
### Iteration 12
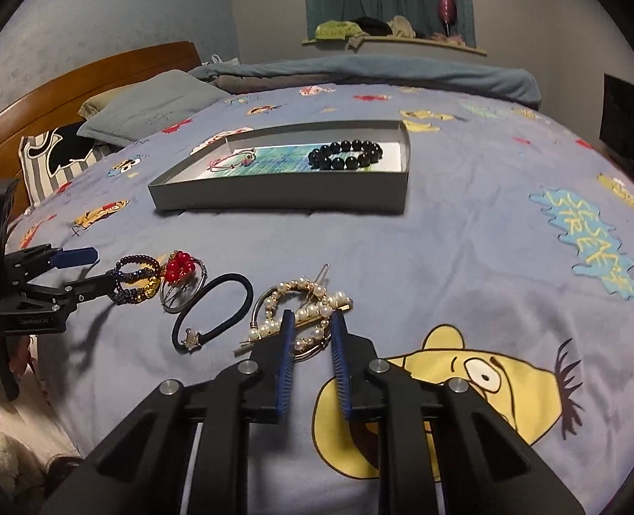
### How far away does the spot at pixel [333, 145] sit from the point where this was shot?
31.7 cm

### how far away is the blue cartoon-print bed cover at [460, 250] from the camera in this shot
15.0 cm


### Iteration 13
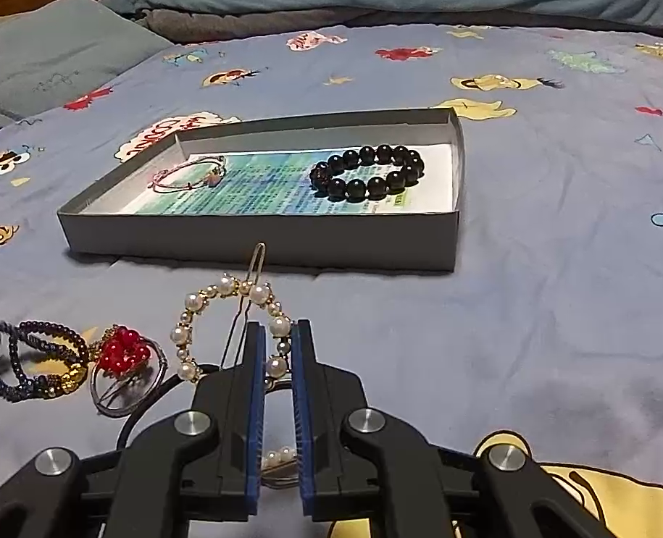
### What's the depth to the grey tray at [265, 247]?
25.9 cm

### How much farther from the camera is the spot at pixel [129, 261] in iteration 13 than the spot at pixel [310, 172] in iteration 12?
10.2 cm

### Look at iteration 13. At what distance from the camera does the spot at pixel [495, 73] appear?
59.0 cm

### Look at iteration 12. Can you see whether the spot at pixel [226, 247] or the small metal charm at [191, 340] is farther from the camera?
the spot at pixel [226, 247]

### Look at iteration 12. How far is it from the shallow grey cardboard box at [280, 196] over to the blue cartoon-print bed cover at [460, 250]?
15.0 cm

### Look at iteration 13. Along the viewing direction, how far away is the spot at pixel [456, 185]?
29.7 cm

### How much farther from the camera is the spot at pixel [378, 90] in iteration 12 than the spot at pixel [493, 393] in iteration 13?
63.0 cm

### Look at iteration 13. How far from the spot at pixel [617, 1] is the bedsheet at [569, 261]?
111.7 cm

